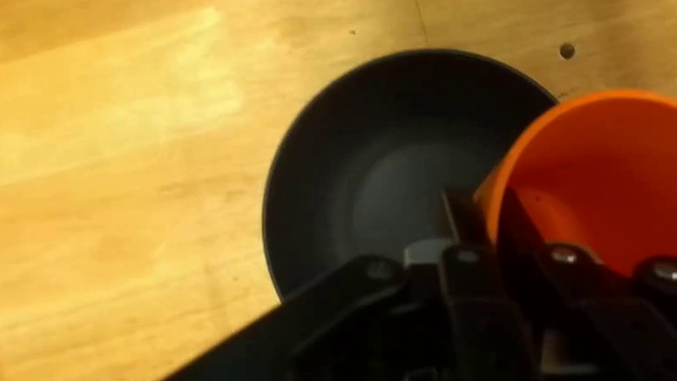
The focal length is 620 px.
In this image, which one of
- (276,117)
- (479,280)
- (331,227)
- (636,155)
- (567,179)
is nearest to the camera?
(479,280)

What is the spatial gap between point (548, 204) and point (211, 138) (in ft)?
0.750

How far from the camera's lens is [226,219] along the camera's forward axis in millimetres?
387

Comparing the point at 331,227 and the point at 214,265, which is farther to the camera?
the point at 214,265

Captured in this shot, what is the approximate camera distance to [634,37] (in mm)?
362

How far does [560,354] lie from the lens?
11.1cm

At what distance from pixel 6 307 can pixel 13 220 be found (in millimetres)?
54

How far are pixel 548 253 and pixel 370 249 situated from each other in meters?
0.245

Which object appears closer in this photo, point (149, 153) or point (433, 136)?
point (433, 136)

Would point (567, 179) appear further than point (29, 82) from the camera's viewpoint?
No

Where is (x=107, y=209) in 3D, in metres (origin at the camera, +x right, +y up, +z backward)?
(-0.144, -0.011, -0.396)

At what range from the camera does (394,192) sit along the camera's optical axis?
1.219ft

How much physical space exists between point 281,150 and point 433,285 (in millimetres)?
201

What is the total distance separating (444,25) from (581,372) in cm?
30.9

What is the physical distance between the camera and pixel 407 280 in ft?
0.405

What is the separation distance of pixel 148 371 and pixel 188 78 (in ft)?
0.596

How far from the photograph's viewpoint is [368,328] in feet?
0.374

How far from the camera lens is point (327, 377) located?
10.7 centimetres

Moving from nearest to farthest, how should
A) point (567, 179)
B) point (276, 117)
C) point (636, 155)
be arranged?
point (636, 155)
point (567, 179)
point (276, 117)

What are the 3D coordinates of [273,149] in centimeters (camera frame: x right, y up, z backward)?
(-4.0, 2.5, -38.6)

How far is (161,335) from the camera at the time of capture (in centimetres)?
38.9

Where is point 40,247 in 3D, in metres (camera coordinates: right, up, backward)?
(-0.186, -0.036, -0.400)

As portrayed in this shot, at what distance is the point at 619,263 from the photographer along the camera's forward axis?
0.694 feet
